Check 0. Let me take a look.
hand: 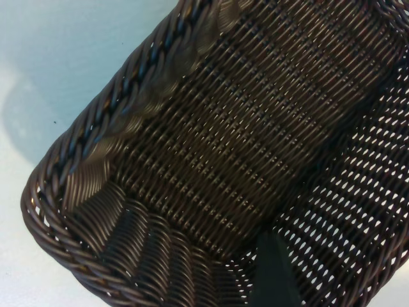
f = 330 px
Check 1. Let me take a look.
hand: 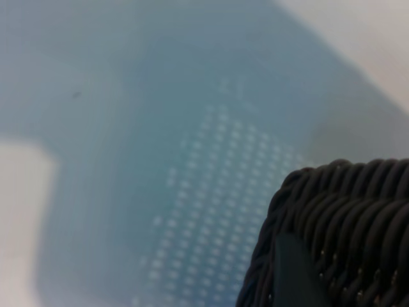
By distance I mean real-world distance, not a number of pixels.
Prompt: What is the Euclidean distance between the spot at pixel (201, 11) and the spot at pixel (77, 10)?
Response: approx. 5.9 cm

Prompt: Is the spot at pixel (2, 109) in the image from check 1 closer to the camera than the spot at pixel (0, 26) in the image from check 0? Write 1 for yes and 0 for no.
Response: 1

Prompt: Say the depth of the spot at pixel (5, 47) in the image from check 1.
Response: approx. 13.4 cm

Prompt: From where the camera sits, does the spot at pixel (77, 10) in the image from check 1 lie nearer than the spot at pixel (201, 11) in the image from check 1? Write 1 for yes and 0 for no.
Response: 1

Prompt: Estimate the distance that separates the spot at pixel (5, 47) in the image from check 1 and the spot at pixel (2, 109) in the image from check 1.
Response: approx. 2.5 cm

